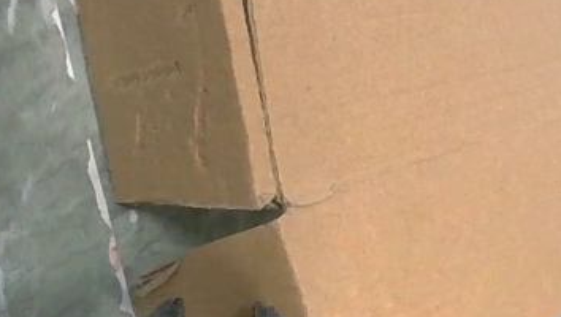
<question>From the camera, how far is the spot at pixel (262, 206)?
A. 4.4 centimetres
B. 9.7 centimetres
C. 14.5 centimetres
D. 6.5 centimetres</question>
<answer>C</answer>
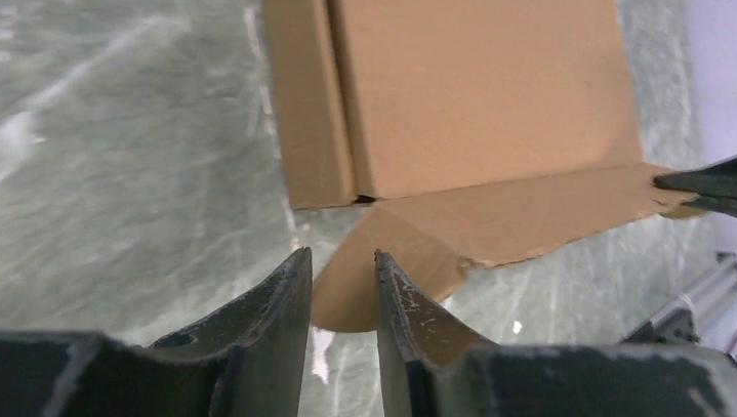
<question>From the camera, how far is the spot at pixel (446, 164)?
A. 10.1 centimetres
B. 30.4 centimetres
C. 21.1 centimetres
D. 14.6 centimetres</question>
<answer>C</answer>
